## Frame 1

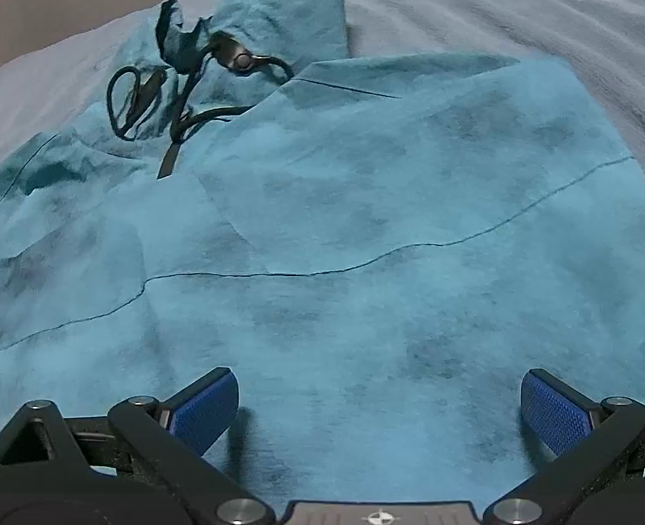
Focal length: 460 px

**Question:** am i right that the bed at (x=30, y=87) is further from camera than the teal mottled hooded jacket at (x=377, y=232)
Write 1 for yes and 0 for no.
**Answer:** 1

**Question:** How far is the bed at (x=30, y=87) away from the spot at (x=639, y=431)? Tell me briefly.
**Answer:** Straight line: 0.901 meters.

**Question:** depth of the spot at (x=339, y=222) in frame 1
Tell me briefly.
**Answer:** That's 0.261 meters.

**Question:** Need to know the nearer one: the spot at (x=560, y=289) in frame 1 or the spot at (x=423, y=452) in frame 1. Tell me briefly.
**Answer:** The spot at (x=423, y=452) in frame 1 is closest.

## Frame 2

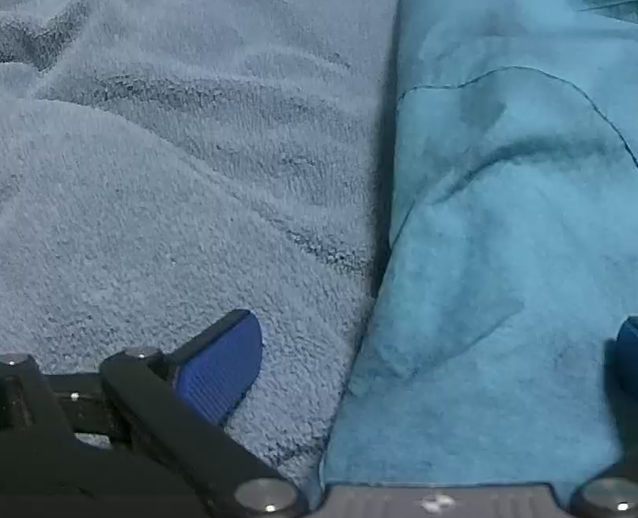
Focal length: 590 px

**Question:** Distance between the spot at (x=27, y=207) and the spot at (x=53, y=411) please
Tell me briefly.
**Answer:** About 0.127 meters, straight-line.

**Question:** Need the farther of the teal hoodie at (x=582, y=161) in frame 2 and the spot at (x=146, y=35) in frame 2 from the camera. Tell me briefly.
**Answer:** That's the spot at (x=146, y=35) in frame 2.

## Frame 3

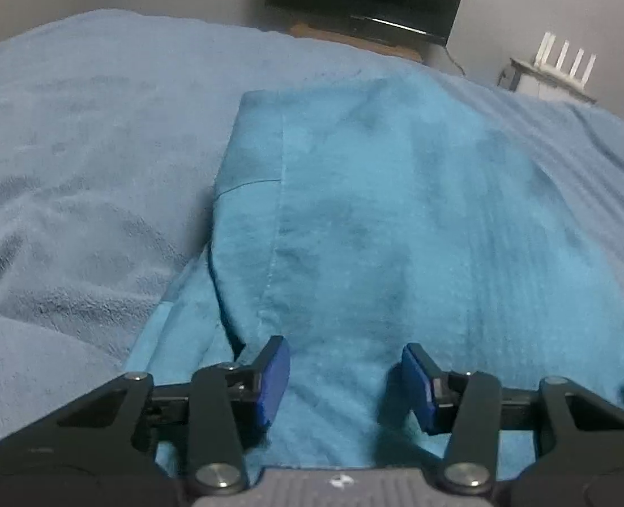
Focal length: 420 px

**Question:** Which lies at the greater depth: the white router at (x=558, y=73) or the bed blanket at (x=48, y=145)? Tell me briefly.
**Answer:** The white router is the farther one.

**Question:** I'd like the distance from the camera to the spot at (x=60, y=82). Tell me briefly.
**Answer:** Around 0.476 meters.

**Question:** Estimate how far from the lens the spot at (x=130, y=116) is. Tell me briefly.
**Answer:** It's roughly 0.431 meters from the lens.

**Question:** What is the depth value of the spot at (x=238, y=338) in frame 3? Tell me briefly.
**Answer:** About 0.150 meters.

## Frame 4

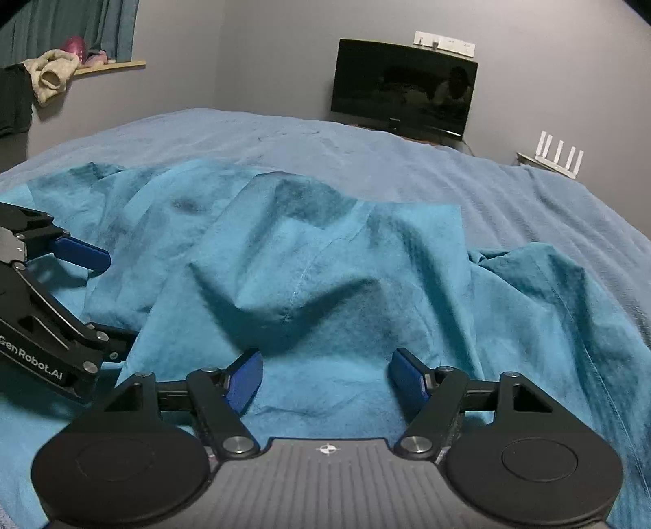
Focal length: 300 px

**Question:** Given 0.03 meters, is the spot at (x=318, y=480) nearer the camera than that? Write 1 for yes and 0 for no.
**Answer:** 0

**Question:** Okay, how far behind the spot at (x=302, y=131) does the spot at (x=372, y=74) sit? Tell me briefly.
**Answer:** 0.625 meters, approximately.

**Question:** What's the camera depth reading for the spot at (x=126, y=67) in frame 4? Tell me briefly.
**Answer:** Roughly 1.184 meters.

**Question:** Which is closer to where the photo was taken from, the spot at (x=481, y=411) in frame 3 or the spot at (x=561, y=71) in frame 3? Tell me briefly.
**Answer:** Should be the spot at (x=481, y=411) in frame 3.

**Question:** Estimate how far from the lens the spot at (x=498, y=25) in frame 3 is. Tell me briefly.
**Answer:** It's 1.508 meters away.

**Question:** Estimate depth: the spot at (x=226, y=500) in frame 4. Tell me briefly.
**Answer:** Its depth is about 0.040 meters.

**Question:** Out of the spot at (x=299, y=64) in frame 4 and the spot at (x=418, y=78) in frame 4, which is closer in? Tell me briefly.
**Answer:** The spot at (x=418, y=78) in frame 4 is the nearer one.

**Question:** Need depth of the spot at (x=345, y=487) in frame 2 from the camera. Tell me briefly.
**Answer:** Roughly 0.067 meters from the viewpoint.

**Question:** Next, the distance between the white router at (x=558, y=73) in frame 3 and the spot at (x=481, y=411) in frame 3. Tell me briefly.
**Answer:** About 1.989 meters.

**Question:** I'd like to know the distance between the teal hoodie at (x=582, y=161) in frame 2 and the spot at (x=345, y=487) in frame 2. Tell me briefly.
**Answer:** ~0.163 meters

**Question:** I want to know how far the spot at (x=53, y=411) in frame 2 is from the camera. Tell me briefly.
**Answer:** The spot at (x=53, y=411) in frame 2 sits about 0.083 meters away.

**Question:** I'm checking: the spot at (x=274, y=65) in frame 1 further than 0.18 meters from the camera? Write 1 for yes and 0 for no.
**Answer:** 1

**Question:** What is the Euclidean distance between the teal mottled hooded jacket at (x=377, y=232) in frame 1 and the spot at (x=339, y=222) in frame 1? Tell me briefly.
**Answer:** I get 0.024 meters.

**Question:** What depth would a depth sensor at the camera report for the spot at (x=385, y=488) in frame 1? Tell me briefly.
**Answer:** Approximately 0.153 meters.

